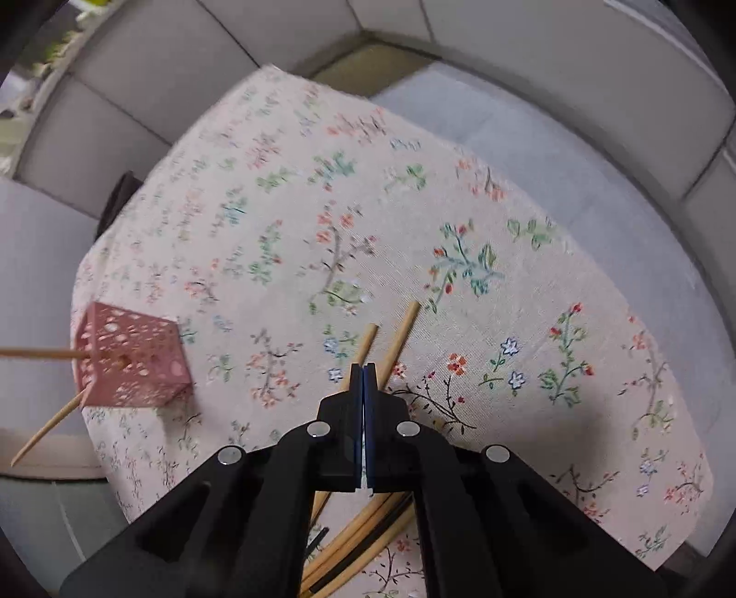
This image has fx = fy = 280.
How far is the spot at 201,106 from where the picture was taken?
64.2 cm
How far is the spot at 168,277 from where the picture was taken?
25.8 cm
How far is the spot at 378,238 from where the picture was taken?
17.4 cm
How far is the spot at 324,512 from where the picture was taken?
14.5 cm
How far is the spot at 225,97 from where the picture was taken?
32.5 cm
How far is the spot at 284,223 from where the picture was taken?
20.6 cm
